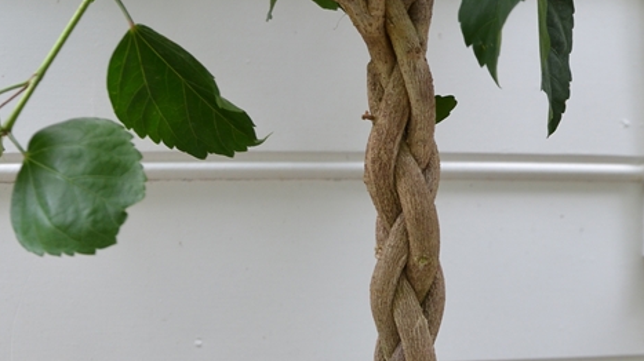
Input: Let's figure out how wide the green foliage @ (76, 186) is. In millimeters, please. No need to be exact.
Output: 77
